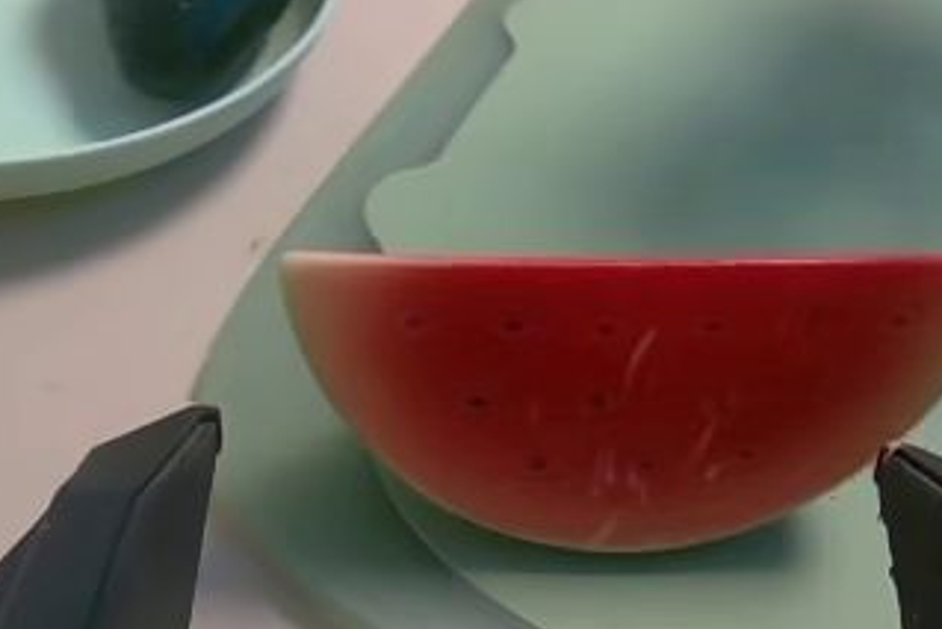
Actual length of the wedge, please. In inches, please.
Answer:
roughly 4.6 inches
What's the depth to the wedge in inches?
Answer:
roughly 8.2 inches
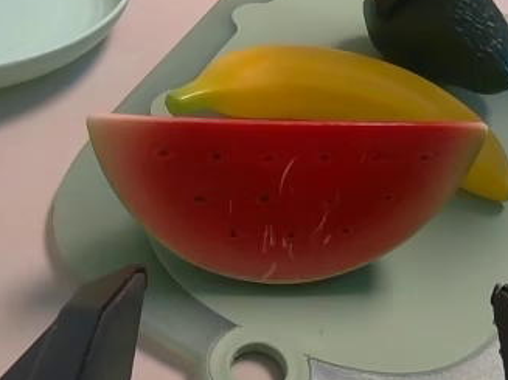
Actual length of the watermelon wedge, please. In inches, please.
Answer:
roughly 4.5 inches
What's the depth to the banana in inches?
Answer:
roughly 11.4 inches
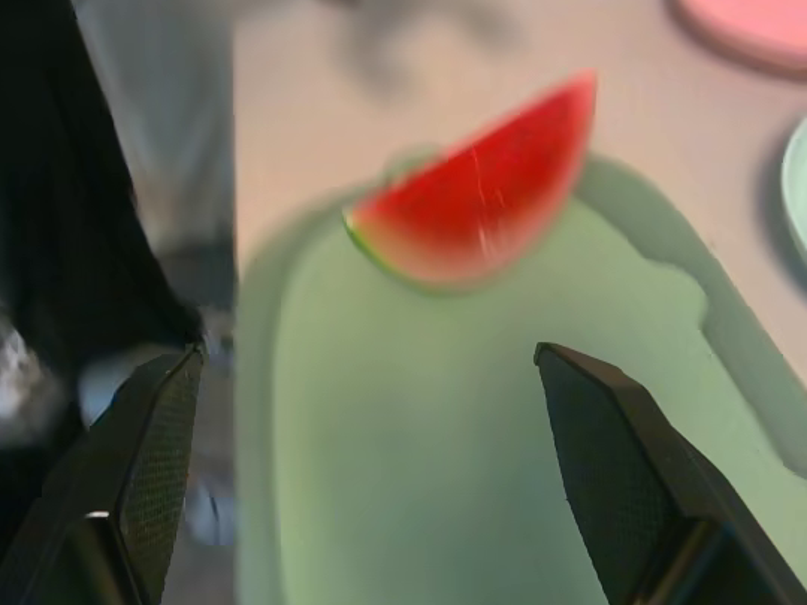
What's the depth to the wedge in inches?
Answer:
roughly 9.9 inches
